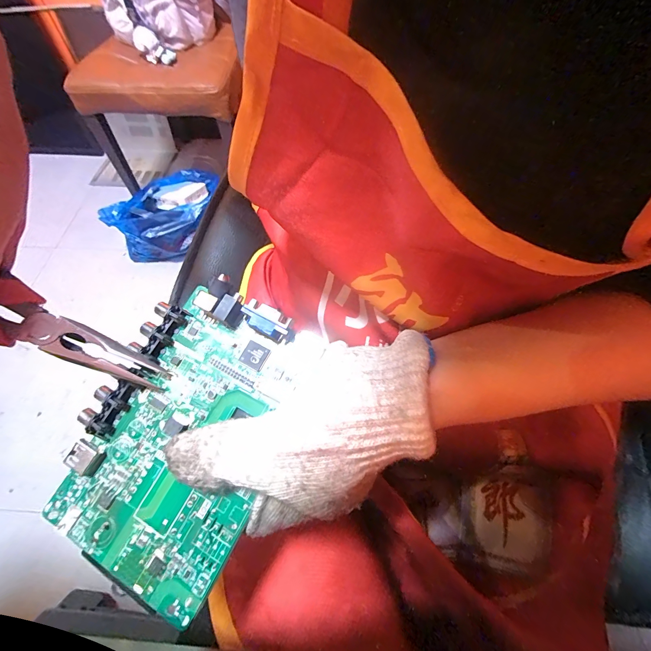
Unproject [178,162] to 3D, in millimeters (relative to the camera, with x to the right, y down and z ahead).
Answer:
(-599, -666, 1373)

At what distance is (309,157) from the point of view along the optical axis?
0.149 metres

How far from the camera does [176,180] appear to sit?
1101 millimetres

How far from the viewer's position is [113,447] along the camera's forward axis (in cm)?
18.3

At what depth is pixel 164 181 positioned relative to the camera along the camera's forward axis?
3.588 feet

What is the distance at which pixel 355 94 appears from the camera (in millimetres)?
126

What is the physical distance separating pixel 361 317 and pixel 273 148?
125 mm

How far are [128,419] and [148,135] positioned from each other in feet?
5.109

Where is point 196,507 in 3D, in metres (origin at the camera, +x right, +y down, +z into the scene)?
(-0.065, 0.092, 0.170)

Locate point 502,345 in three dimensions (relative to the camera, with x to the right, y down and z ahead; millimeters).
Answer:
(93, 11, 177)

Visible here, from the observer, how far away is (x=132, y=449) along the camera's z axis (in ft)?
0.596

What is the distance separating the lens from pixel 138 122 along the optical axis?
1.343m

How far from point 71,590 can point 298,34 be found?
2.989 feet

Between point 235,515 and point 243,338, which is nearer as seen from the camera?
point 235,515

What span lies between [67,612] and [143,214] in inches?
37.86

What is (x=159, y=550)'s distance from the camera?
164mm

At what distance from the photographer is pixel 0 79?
0.480ft

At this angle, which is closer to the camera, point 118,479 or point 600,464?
point 118,479

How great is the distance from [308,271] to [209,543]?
0.177 m

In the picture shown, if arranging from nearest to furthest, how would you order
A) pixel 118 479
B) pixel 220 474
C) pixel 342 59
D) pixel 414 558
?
pixel 342 59
pixel 220 474
pixel 118 479
pixel 414 558

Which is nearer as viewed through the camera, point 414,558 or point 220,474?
point 220,474

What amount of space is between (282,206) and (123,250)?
4.042 ft

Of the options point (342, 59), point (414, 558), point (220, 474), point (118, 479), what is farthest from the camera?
point (414, 558)
